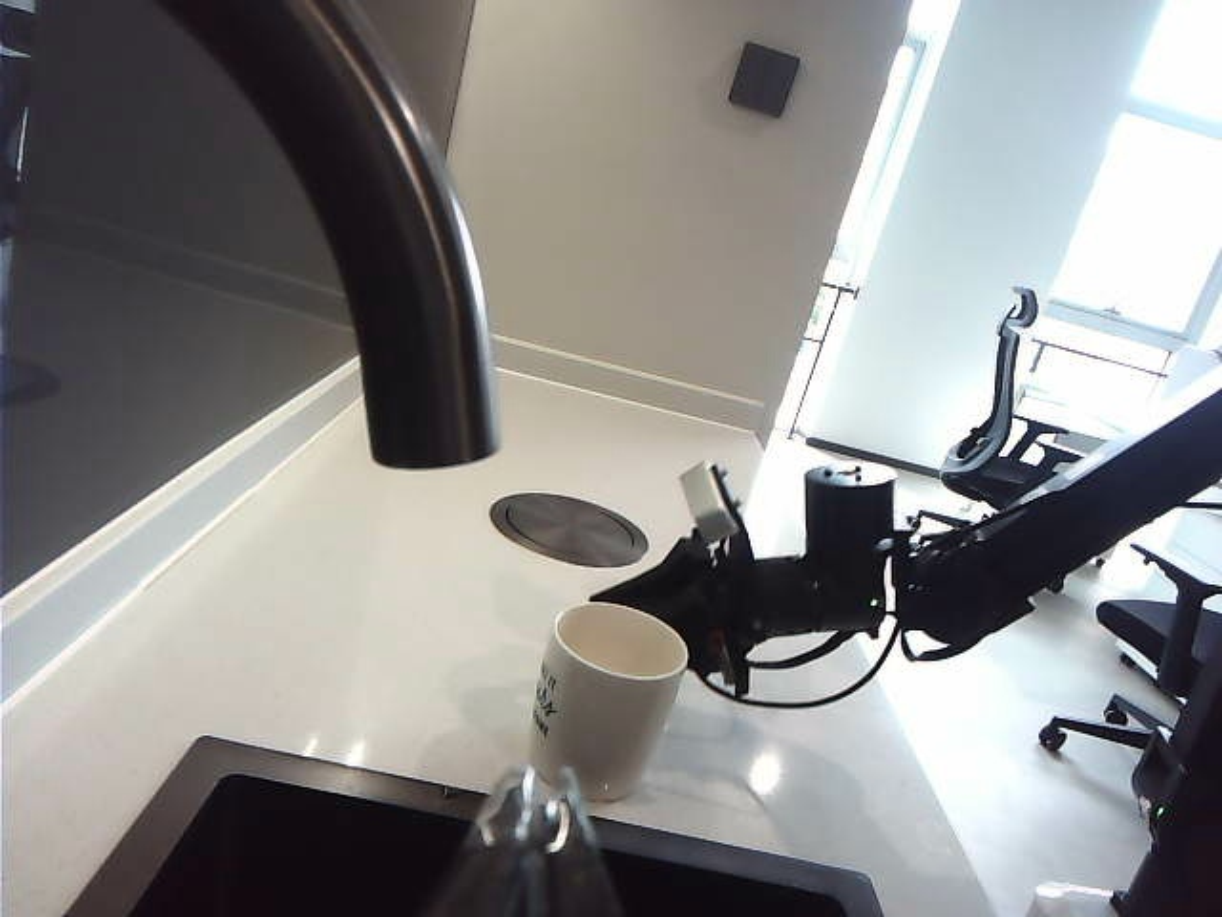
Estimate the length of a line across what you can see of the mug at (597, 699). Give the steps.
Physical size ≈ 8.2 cm
Opposite edges: (536, 676), (663, 725)
Size in pixels = √((663 − 536)² + (725 − 676)²) = 136 px
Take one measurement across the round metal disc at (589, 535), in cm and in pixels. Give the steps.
Physical size ≈ 16.7 cm
Opposite edges: (490, 507), (646, 552)
Size in pixels = √((646 − 490)² + (552 − 507)²) = 162 px
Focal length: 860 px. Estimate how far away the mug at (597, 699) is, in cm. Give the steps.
Depth = focal length × physical size ÷ size in pixels = 860 × 8.2 ÷ 136 = 51.9 cm
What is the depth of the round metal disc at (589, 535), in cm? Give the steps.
Depth = focal length × physical size ÷ size in pixels = 860 × 16.7 ÷ 162 = 88.7 cm
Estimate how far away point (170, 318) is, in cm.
60.2
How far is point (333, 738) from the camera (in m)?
0.523
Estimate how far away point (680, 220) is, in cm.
135.1
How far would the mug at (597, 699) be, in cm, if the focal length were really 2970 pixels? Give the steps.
Depth = focal length × physical size ÷ size in pixels = 2970 × 8.2 ÷ 136 = 179.1 cm
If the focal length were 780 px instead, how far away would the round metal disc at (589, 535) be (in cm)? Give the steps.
Depth = focal length × physical size ÷ size in pixels = 780 × 16.7 ÷ 162 = 80.4 cm
